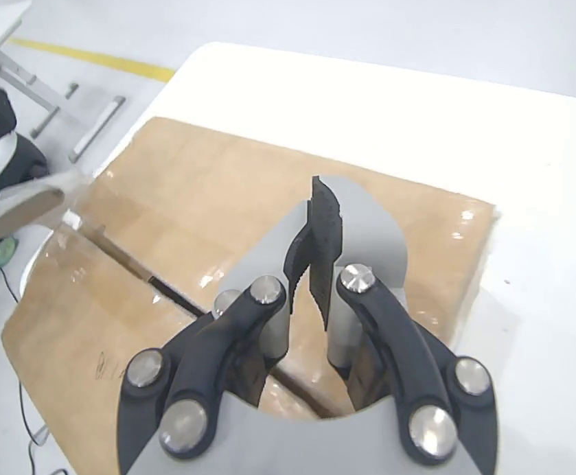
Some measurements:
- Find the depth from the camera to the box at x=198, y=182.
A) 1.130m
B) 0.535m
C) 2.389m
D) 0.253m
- D
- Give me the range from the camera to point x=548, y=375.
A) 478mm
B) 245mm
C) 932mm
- B
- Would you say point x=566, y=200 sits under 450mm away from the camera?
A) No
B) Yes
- B
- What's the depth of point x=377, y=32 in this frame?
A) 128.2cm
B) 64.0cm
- A
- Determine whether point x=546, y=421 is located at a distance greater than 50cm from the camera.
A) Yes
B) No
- B
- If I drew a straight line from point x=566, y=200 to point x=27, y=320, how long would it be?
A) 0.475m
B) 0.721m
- A
